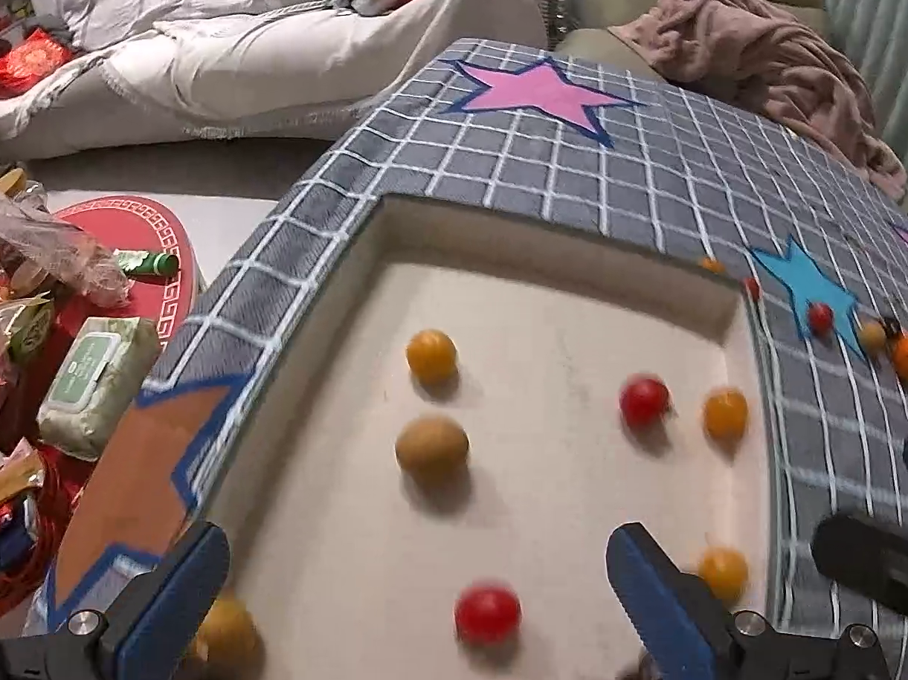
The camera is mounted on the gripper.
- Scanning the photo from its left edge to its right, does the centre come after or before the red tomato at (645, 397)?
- before
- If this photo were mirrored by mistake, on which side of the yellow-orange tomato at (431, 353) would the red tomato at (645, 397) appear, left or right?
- left
